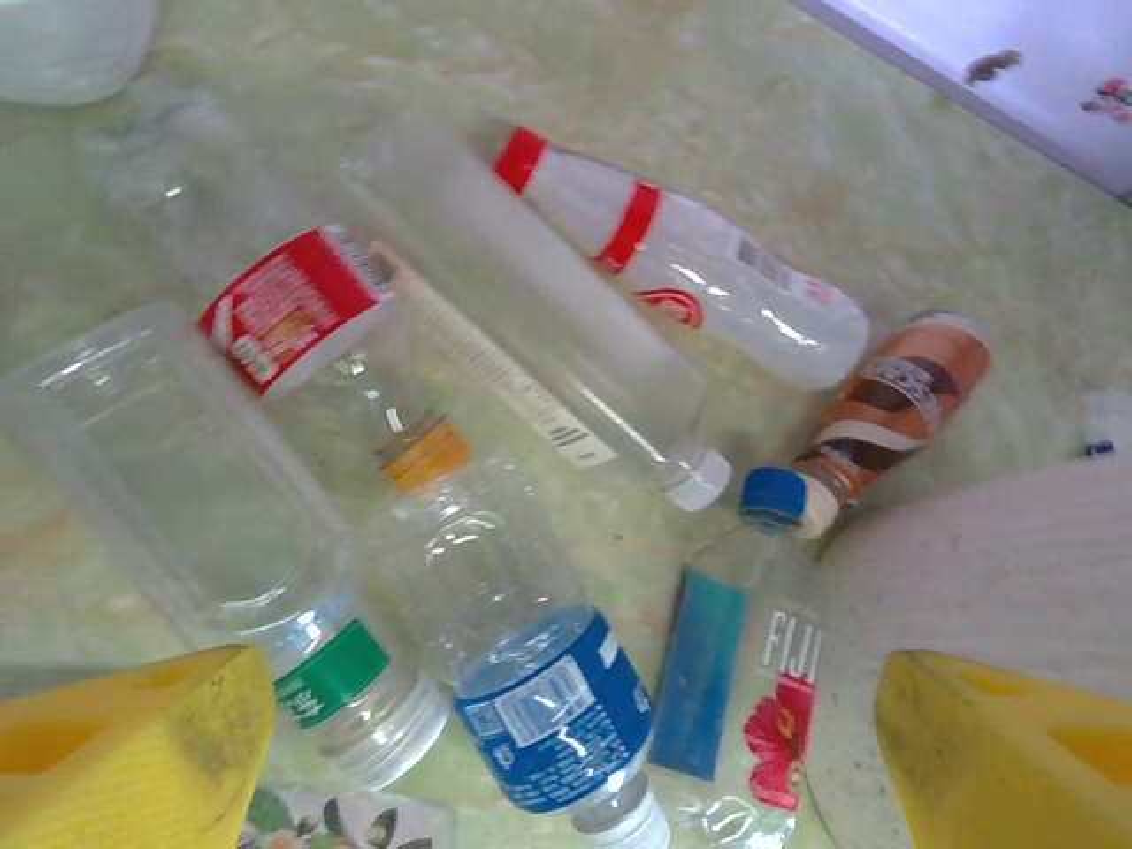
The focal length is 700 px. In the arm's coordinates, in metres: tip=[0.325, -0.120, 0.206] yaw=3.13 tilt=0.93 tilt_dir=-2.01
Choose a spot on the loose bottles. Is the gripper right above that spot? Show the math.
Loose bottles: at (492, 552)
Going straight down, the gripper lands at: (348, 638)
Error right in the picture ≈ 0.042 m
Error up in the picture ≈ 0.028 m
Picture right, in the arm's axes = (cos(yaw), sin(yaw)) = (cos(3.13), sin(3.13)) = (-1.000, 0.012)
Picture up, in the arm's axes = (-sin(yaw), cos(yaw)) = (-0.012, -1.000)
Move = error right · picture right + error up · picture up = 0.042 · (-1.000, 0.012) + 0.028 · (-0.012, -1.000) = (-0.042, -0.027) m
Goal = tip + move = (0.325, -0.120) + (-0.042, -0.027) = (0.283, -0.147) m
Length of the move = √((-0.042)² + (-0.027)²) = 0.050 m
Lined up (within 0.02 m)? 0.050 ≥ 0.02, so no
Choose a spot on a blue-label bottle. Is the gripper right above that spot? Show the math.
Blue-label bottle: at (540, 690)
Going straight down, the gripper lands at: (348, 638)
Error right in the picture ≈ 0.061 m
Error up in the picture ≈ -0.015 m
Picture right, in the arm's axes = (cos(yaw), sin(yaw)) = (cos(3.13), sin(3.13)) = (-1.000, 0.012)
Picture up, in the arm's axes = (-sin(yaw), cos(yaw)) = (-0.012, -1.000)
Move = error right · picture right + error up · picture up = 0.061 · (-1.000, 0.012) + (-0.015) · (-0.012, -1.000) = (-0.061, 0.016) m
Goal = tip + move = (0.325, -0.120) + (-0.061, 0.016) = (0.264, -0.104) m
Length of the move = √((-0.061)² + 0.016²) = 0.063 m
Lined up (within 0.02 m)? 0.063 ≥ 0.02, so no
